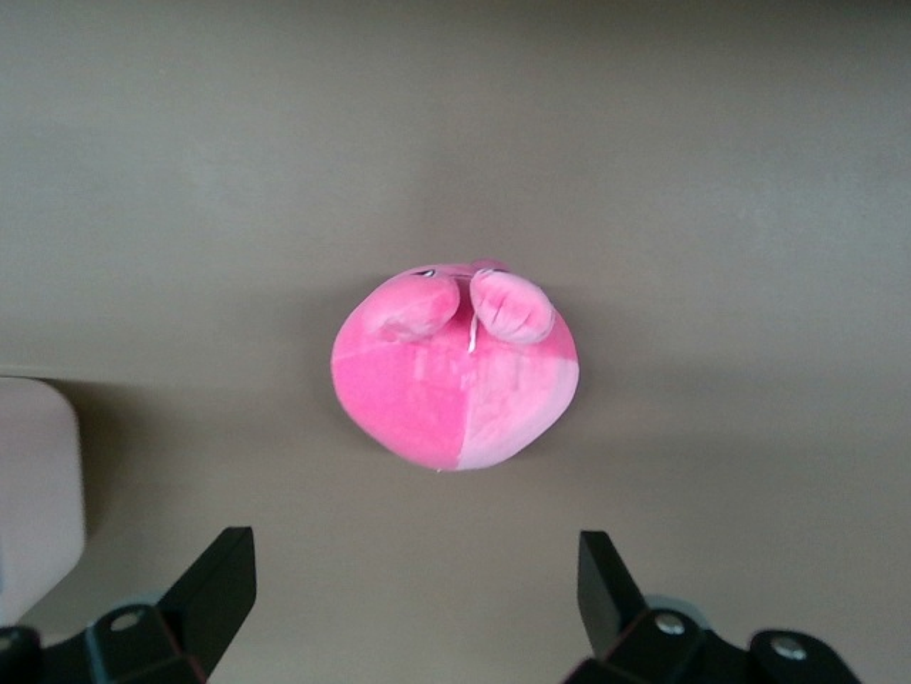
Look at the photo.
| left or right the box at (36, 485) | Left |
| the toy at (456, 374) lateral displacement | Right 1 centimeter |
